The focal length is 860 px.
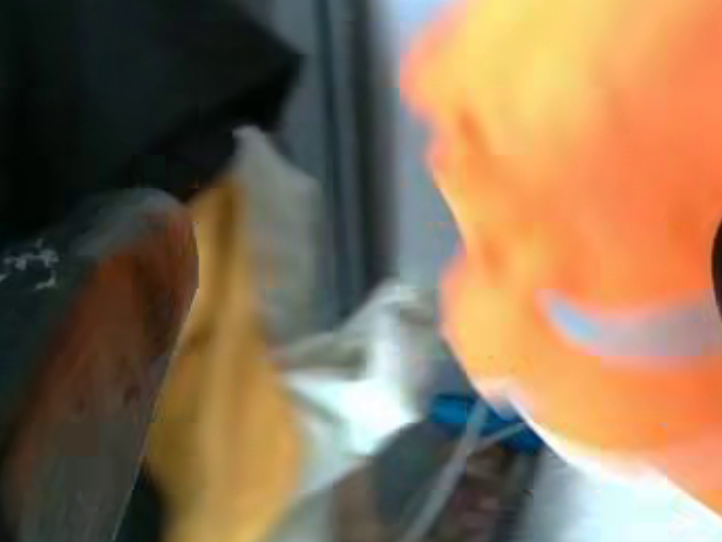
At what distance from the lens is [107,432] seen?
0.080 metres

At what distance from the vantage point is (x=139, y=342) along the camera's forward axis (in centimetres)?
8.9

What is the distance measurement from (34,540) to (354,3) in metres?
0.833

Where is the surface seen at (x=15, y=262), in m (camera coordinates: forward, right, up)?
(0.077, -0.030, 0.001)

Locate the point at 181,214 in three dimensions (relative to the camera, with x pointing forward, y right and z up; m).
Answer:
(0.103, -0.021, 0.007)

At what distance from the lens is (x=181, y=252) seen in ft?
0.338

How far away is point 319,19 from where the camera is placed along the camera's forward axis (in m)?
0.821

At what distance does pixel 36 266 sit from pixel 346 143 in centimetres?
82.9

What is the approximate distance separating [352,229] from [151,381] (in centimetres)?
84.6

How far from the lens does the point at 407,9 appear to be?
2.792ft

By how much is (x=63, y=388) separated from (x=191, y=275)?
0.131ft

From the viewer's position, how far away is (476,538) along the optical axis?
0.940m

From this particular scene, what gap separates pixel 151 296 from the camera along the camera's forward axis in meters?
0.093

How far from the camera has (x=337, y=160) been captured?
90.2cm

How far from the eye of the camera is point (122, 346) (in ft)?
0.276

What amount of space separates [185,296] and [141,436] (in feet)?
0.069

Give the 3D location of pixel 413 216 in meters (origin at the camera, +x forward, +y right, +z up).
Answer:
(0.996, 0.064, 0.064)
